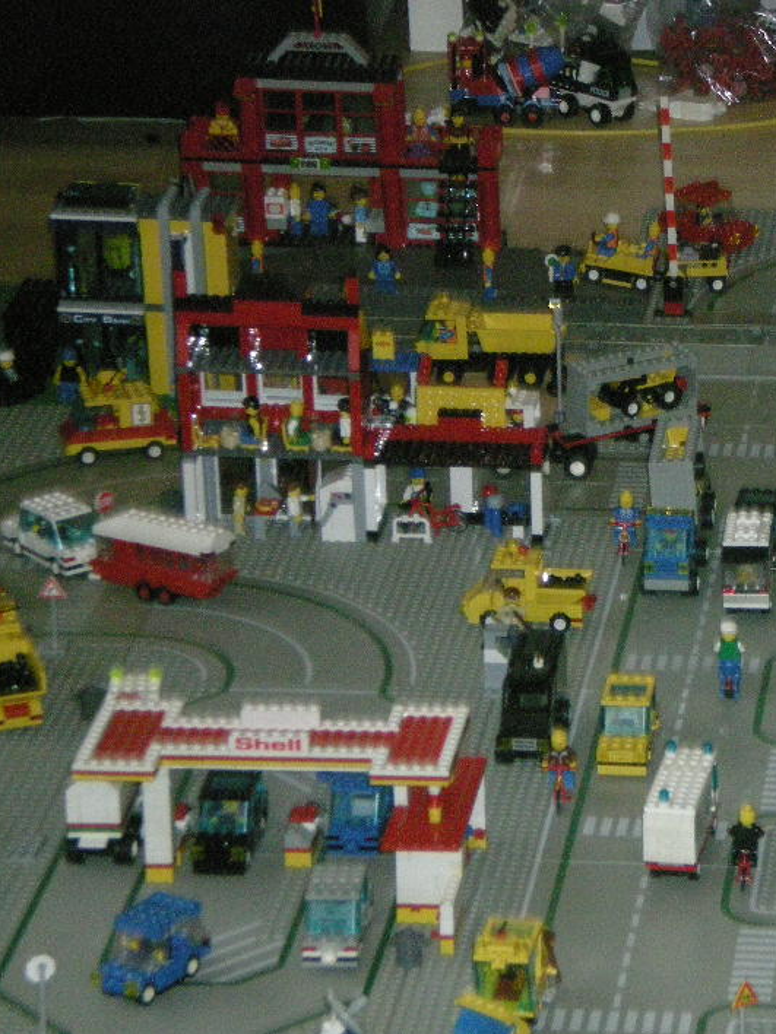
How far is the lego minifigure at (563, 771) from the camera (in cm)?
308.3
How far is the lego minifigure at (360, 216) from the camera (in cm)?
411.5
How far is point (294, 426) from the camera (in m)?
3.515
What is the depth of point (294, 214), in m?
4.156
